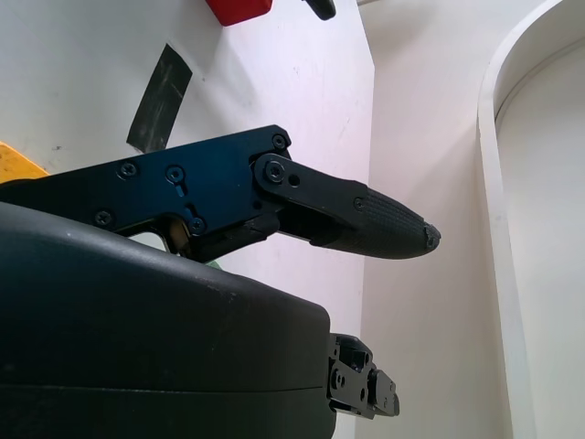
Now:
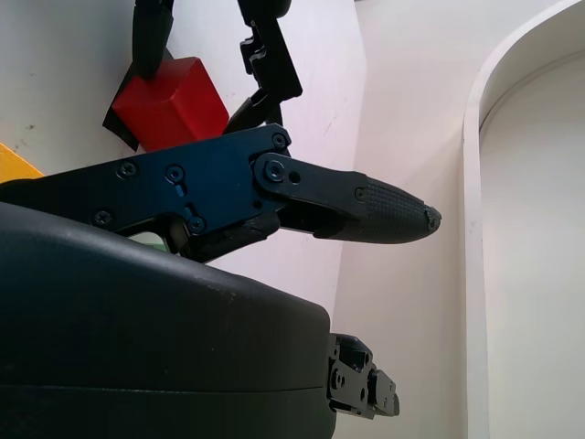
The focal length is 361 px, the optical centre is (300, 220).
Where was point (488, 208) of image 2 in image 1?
[511, 202]
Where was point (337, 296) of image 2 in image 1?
[364, 302]
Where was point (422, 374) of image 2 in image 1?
[458, 377]
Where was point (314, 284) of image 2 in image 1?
[340, 292]
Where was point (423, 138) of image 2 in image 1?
[437, 136]
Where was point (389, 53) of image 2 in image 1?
[395, 54]
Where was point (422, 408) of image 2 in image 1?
[462, 413]
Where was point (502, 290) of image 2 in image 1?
[534, 284]
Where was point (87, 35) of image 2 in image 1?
[106, 53]
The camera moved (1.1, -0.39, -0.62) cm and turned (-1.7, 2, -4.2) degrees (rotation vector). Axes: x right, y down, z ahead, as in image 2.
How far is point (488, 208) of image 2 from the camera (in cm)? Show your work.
Same point in image 1: (511, 202)
Lens distortion: small
Corrected for the turn = (511, 202) rotated by (1.7, -2, 4.2) degrees = (496, 206)
Disparity in x = 496 - 488 = 8 px, too small to triangulate
Depth by eye ≈ 62.1 cm
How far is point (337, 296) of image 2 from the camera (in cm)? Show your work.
Same point in image 1: (364, 302)
Lens distortion: small
Corrected for the turn = (364, 302) rotated by (1.7, -2, 4.2) degrees = (345, 294)
Disparity in x = 345 - 337 = 8 px, too small to triangulate
Depth by eye ≈ 66.4 cm
